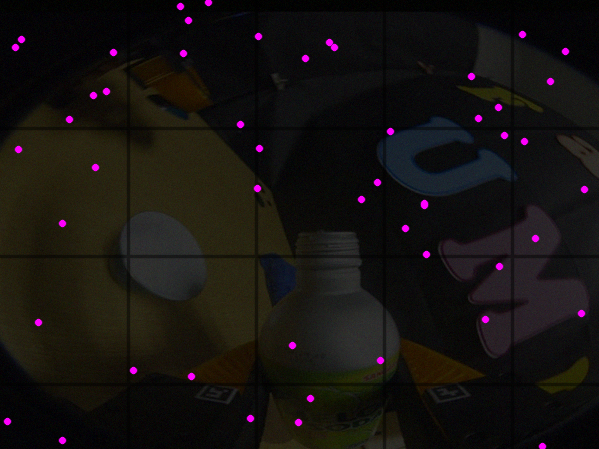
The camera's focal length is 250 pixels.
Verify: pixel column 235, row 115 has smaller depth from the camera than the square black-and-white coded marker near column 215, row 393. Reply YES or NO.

NO

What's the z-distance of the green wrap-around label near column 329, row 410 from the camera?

Around 7.9 cm.

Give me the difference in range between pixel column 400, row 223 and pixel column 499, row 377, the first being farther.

Around 38.8 cm deeper.

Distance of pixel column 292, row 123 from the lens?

60.3 cm from the camera.

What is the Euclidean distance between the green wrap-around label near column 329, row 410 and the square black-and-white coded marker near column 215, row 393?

roughly 5.4 cm

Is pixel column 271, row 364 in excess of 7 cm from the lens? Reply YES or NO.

YES

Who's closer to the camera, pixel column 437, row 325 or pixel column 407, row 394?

Going with pixel column 407, row 394.

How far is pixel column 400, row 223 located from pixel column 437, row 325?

Best guess: 23.3 cm.

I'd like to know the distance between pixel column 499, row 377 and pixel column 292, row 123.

Just about 67.7 cm.

